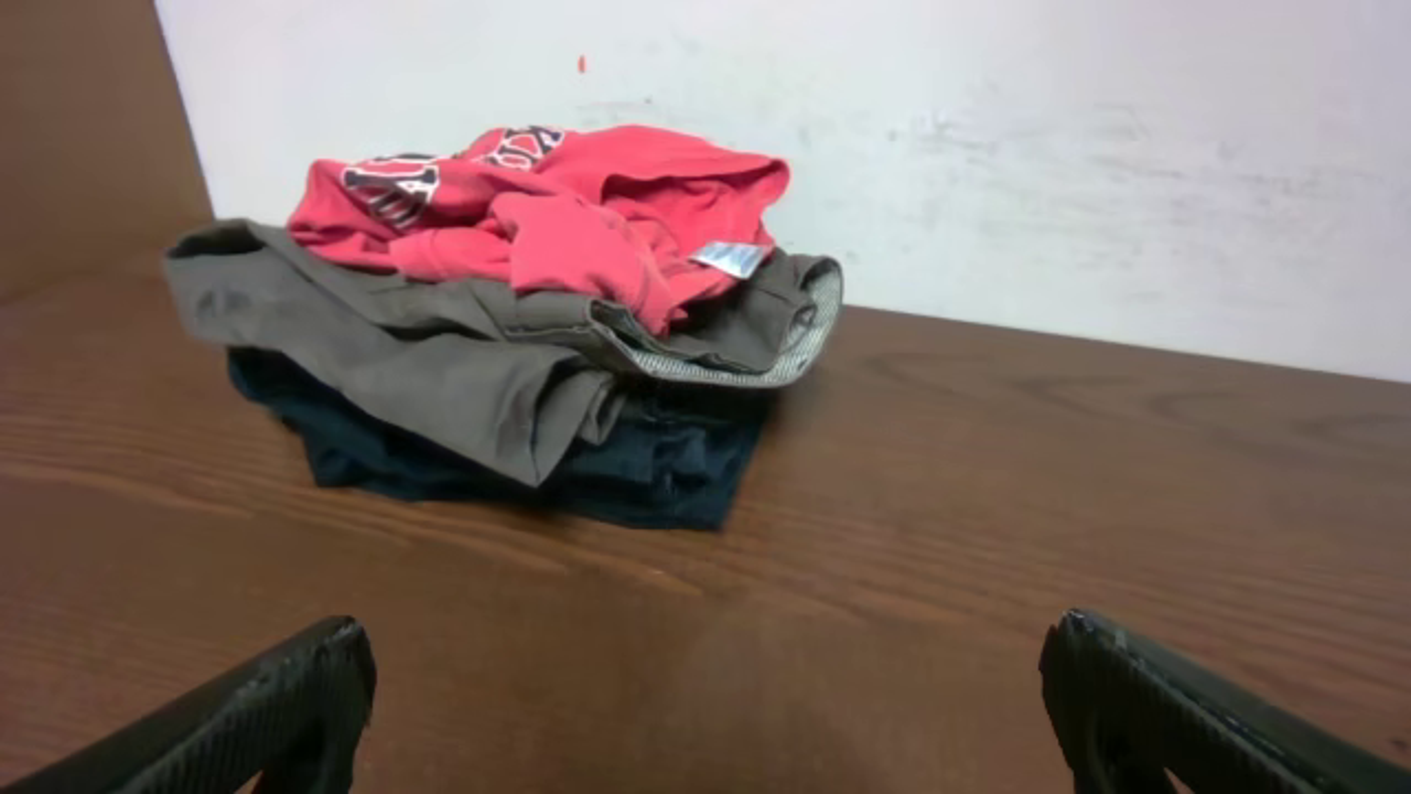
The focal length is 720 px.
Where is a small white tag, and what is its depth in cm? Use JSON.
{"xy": [733, 256], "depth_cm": 38.1}
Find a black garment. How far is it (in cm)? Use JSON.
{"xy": [653, 481], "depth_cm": 33.0}
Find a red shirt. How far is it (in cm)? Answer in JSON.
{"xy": [556, 210], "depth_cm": 28.4}
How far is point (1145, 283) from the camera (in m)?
0.569
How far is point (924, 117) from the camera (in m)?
0.532
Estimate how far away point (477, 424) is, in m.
0.268
